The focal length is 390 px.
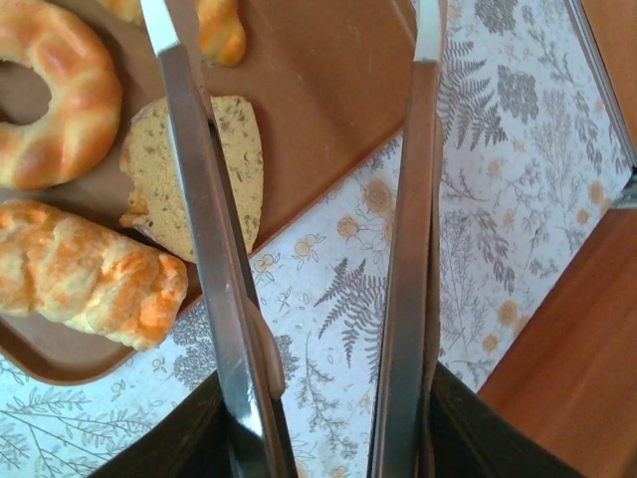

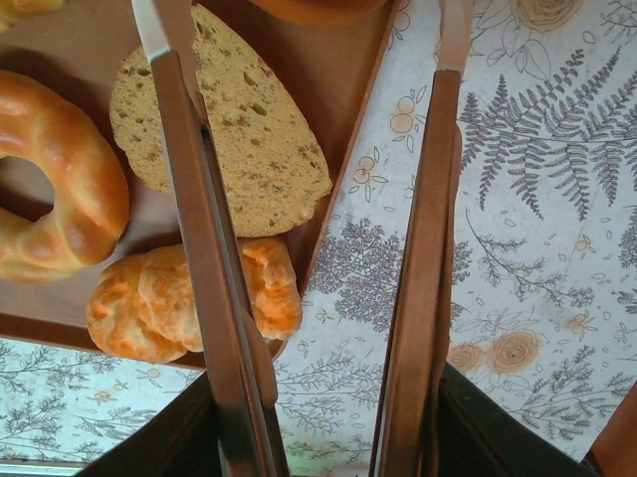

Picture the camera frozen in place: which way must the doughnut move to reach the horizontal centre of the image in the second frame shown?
right

